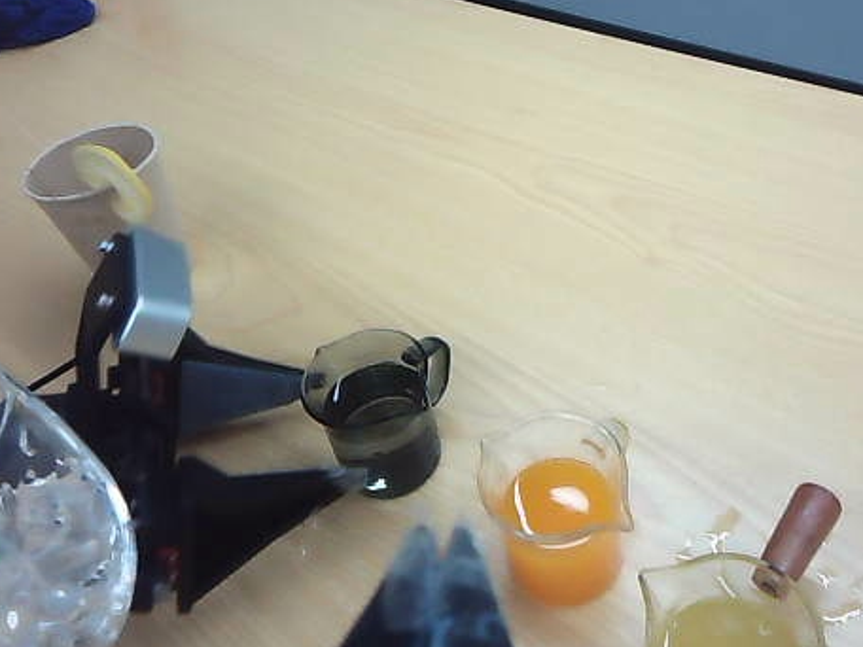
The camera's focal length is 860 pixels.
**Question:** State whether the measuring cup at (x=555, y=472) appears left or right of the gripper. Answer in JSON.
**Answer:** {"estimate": "right"}

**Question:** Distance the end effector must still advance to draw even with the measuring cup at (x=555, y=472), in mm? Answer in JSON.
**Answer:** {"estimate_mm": 191}

